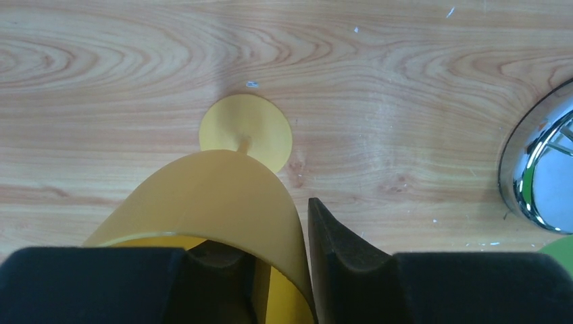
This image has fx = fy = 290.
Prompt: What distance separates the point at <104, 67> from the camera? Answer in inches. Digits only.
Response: 8.3

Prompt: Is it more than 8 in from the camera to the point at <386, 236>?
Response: yes

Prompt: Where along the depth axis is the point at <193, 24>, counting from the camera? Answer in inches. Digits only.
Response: 7.8

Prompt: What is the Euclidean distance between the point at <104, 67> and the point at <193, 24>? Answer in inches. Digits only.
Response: 2.9

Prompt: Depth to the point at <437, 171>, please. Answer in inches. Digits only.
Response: 9.7

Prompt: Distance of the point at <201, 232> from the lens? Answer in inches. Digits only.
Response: 2.9

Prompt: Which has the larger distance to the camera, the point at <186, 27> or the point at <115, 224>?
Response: point at <186, 27>

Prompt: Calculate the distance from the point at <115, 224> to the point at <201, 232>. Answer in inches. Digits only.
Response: 1.0

